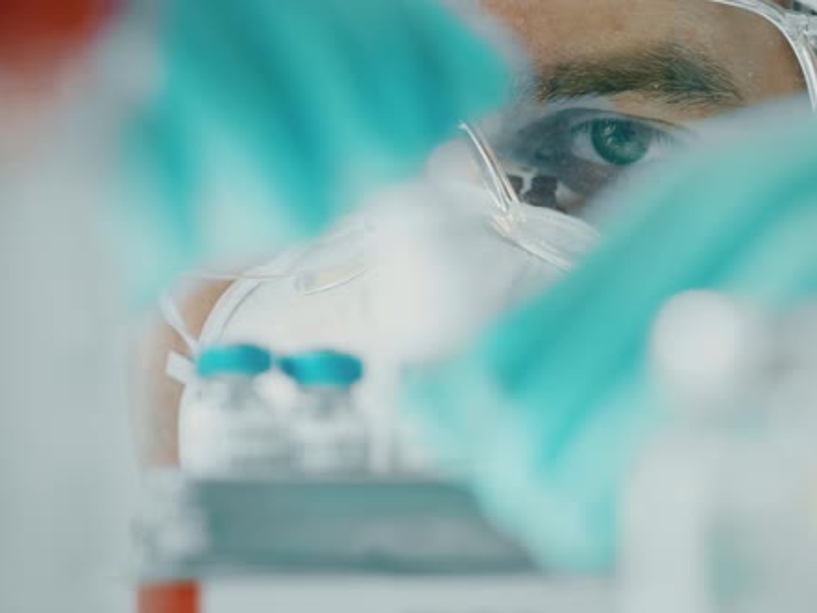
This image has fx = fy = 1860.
[request] Please determine how far apart the blue vial cap near column 322, row 368 and the small glass vial near column 231, row 418 are. Answer in centimetres. Tell me briefly.
[reply] Estimated: 2.5 centimetres.
[request] Teleop here, how wide is the small glass vial near column 231, row 418 so I can set the jaws in centimetres? Tell me briefly.
[reply] 2.3 centimetres wide.
[request] How long is the blue vial cap near column 322, row 368 at its longest point in centimetres? Answer in a sentence.
[reply] It's 2.0 centimetres long.
[request] the depth at the blue vial cap near column 322, row 368 in centimetres? Tell me briefly.
[reply] About 45.9 centimetres.
[request] What's the z-distance of the small glass vial near column 231, row 418 from the camera in centimetres? Answer in a sentence.
[reply] Its depth is about 45.5 centimetres.
